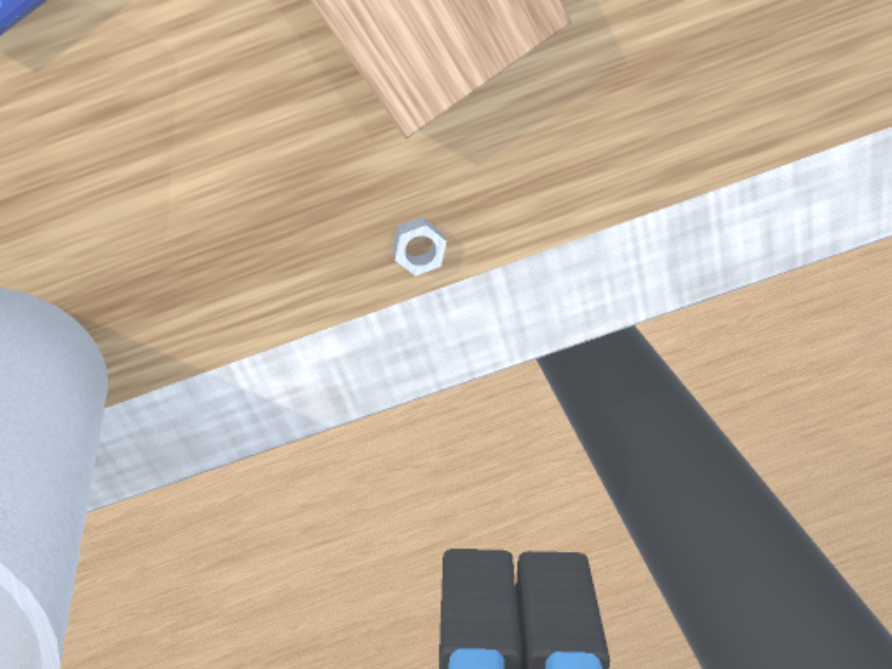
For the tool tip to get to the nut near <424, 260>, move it 0.7 inches to the left, 0.7 inches up and 4.1 inches forward.
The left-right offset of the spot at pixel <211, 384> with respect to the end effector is 3.2 inches to the left.
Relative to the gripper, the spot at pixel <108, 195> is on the left.
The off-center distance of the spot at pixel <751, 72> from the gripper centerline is 2.7 inches to the right.
